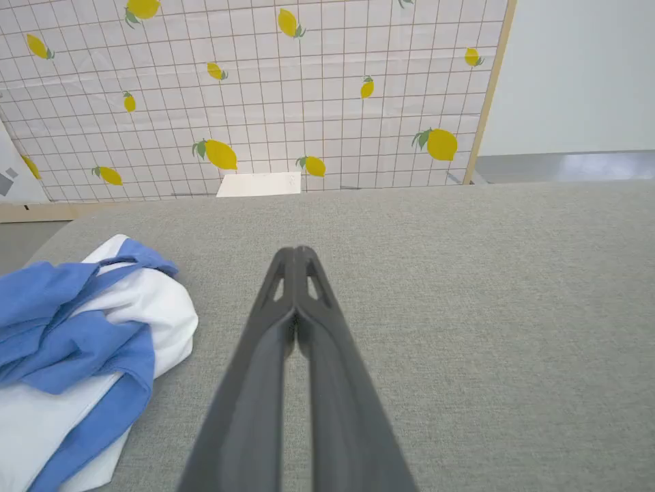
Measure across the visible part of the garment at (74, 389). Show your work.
True size ≈ 12.4 cm
Endpoints: (14, 272), (114, 466)
Size in pixels = √((114 - 14)² + (466 - 272)²) = 218 px
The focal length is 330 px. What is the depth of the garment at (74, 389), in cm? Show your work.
Distance from the camera = focal length × true size / size in pixels = 330 × 12.4 / 218 = 18.8 cm
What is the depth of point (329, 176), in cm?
92.5
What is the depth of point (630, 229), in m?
0.307
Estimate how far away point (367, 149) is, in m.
0.873
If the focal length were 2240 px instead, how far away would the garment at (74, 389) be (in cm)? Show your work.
Distance from the camera = focal length × true size / size in pixels = 2240 × 12.4 / 218 = 127.4 cm
